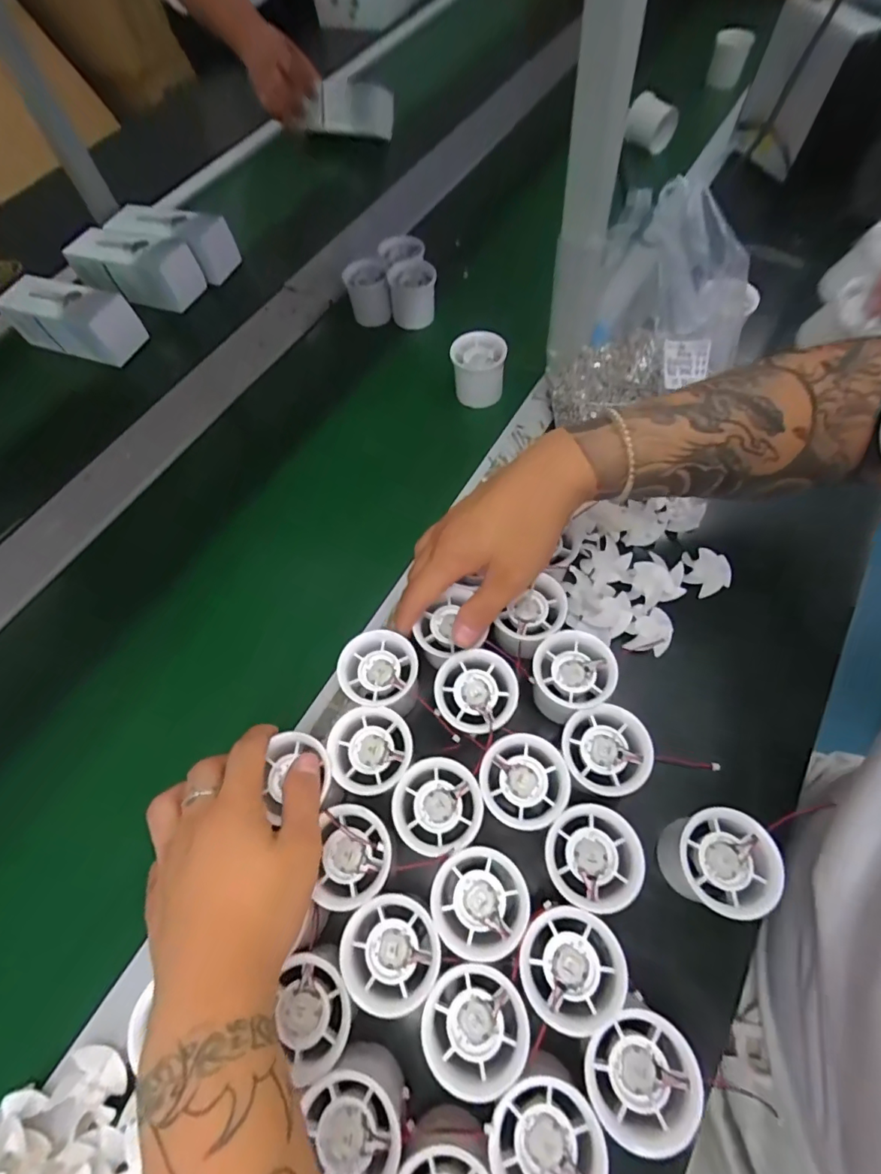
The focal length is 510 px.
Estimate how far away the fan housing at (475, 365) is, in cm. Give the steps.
Endpoints: (478, 330), (478, 409)
Physical span ≈ 8.4 cm
Span in pixels = 409 - 330 = 79 px
Depth = focal length × physical span / span in pixels = 510 × 8.4 / 79 = 54.2 cm
